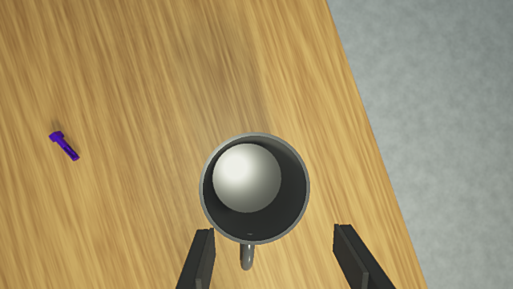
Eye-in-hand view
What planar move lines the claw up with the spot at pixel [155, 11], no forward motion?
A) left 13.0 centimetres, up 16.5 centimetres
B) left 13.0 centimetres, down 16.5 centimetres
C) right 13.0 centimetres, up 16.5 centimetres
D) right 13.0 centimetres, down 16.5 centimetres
A
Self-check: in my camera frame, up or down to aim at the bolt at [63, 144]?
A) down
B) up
B
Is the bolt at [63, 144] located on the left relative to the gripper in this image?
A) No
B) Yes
B
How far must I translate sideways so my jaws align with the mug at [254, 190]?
left 0.8 centimetres
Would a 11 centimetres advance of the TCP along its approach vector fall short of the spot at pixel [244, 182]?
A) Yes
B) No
A
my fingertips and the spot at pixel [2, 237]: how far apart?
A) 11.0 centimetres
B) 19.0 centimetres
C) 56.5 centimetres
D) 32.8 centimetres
D
